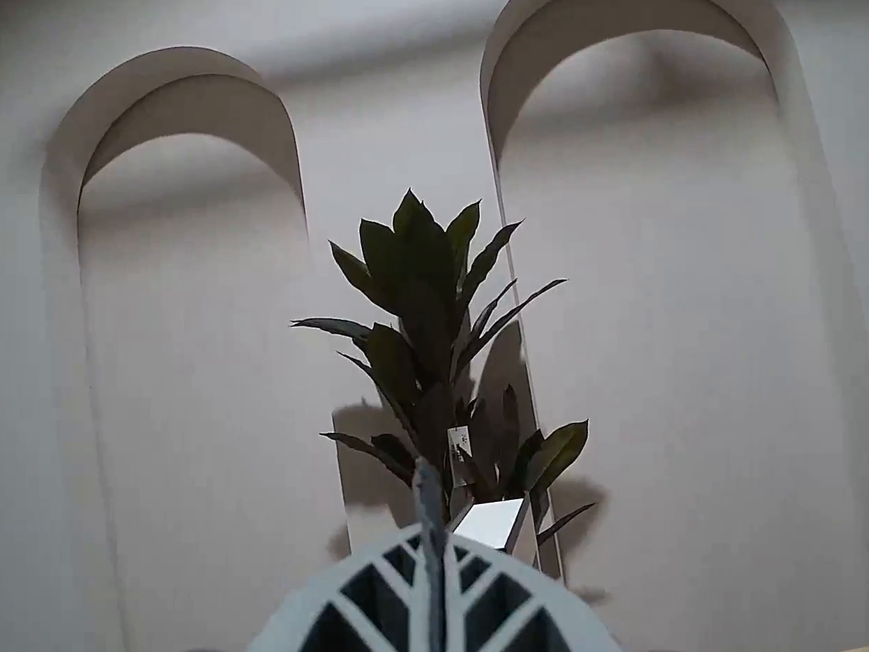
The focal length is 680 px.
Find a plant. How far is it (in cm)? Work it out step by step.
Pixel: (416, 273)
Endpoints: (410, 191), (458, 476)
Size in the image = sqrt((458 - 410)**2 + (476 - 191)**2) = 289 px
Physical size ~ 60.9 cm
Distance = focal length * physical size / size in the image = 680 * 60.9 / 289 = 143.3 cm
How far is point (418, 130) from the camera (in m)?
1.697
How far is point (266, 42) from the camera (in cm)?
177.7
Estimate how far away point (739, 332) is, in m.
1.730
